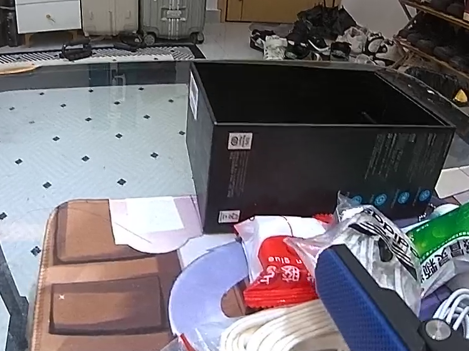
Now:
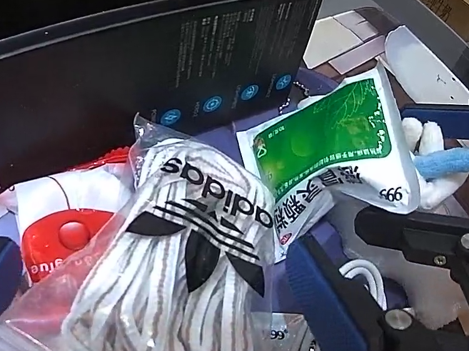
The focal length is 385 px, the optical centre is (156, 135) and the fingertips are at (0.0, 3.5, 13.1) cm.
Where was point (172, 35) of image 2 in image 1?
[370, 141]
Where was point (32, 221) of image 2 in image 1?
[269, 236]
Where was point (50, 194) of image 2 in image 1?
[280, 225]
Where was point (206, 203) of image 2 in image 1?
[386, 232]
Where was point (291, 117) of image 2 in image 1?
[430, 219]
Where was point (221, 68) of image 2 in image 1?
[391, 172]
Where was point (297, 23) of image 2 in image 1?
[437, 150]
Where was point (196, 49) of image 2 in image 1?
[381, 153]
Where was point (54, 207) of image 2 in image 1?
[283, 232]
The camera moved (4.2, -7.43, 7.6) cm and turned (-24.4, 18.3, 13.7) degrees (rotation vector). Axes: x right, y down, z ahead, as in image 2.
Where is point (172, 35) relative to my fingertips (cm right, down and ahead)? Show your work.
Match in image 1: (370, 141)
Lens distortion: significant, but it mostly cancels in the depth
Without the rotation = (370, 141) rotated by (24.4, -18.3, -13.7) degrees = (219, -61)
Parallax in y = -61 − 35 = -96 px
Pixels from centre = -61 − 135 = -196 px
Depth = (focal length × move down − pixels from centre × move ahead) ÷ parallax = (385 × (-7.43) − (-196) × 7.6) ÷ (-96) = (-2860.55 − (-1489.6)) ÷ (-96) = -1370.95 ÷ (-96) = 14.3 cm
Right of the camera = (x − centre x) × depth ÷ focal length = (172 − 156) × 14.3 ÷ 385 = 0.6 cm
Down from the camera = (y − centre y) × depth ÷ focal length = (35 − 135) × 14.3 ÷ 385 = -3.7 cm
Offset = (right, down, depth) − fingertips = (0.6, -3.7, 14.3) − (0.0, 3.5, 13.1) = (0.6, -7.2, 1.2) cm
Would the fingertips close on that exact spot? no
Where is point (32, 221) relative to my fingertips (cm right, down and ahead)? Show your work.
Match in image 1: (269, 236)
Lens distortion: small
Without the rotation = (269, 236) rotated by (24.4, -18.3, -13.7) degrees = (142, 55)
Parallax in y = 55 − 221 = -166 px
Pixels from centre = 55 − 135 = -80 px
Depth = (focal length × move down − pixels from centre × move ahead) ÷ parallax = (385 × (-7.43) − (-80) × 7.6) ÷ (-166) = (-2860.55 − (-608)) ÷ (-166) = -2252.55 ÷ (-166) = 13.6 cm
Right of the camera ≈ -4.6 cm
Down from the camera ≈ 3.2 cm
Offset = (right, down, depth) − fingertips = (-4.6, 3.2, 13.6) − (0.0, 3.5, 13.1) = (-4.6, -0.3, 0.5) cm
Would the fingertips close on that exact spot? maybe
